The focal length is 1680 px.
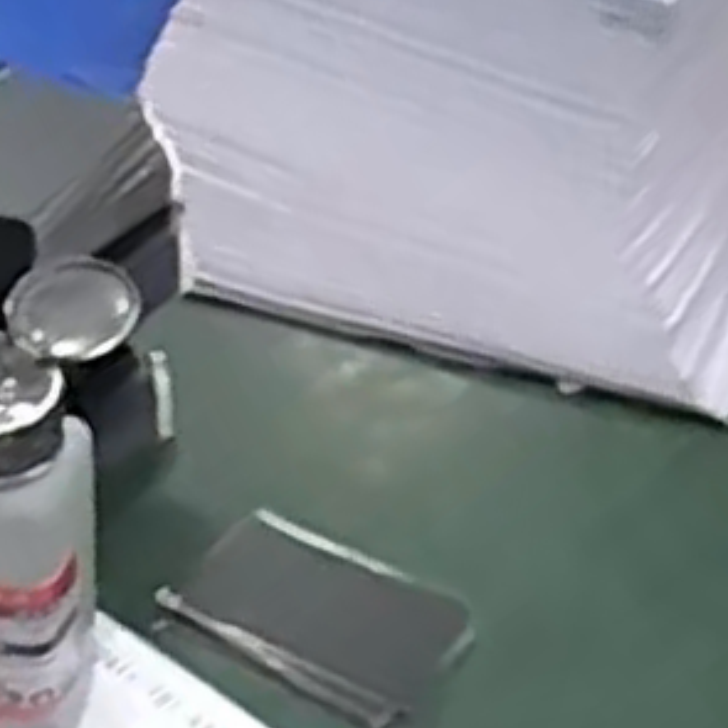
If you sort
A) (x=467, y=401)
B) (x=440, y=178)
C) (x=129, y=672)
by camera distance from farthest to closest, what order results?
(x=440, y=178) → (x=467, y=401) → (x=129, y=672)

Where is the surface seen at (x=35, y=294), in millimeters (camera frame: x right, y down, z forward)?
(-89, -19, 449)

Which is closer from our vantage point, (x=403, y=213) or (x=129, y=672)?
(x=129, y=672)

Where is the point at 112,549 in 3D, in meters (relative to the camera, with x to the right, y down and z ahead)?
(-0.085, 0.062, 0.560)

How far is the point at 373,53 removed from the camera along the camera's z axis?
77.2 cm

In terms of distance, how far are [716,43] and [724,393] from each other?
0.585 ft

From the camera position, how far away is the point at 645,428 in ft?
2.184

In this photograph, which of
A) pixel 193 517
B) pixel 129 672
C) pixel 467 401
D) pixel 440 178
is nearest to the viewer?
pixel 129 672

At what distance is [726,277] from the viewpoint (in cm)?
73.1

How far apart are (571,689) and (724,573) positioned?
9.0 cm

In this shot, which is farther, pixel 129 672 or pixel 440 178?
pixel 440 178

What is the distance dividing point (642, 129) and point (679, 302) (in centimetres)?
9.5

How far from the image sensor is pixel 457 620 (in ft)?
1.825

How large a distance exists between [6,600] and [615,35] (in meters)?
0.448

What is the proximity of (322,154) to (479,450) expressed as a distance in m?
0.171

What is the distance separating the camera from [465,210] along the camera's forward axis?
725mm

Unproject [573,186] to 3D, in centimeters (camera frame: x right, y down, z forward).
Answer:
(9.0, -7.6, 73.5)

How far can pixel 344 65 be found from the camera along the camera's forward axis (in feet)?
2.524

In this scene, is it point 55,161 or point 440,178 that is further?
point 440,178

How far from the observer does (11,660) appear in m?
0.443

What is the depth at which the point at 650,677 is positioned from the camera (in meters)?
0.549

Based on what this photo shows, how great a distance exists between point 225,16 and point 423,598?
35.2 centimetres

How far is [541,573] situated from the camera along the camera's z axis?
0.581 meters
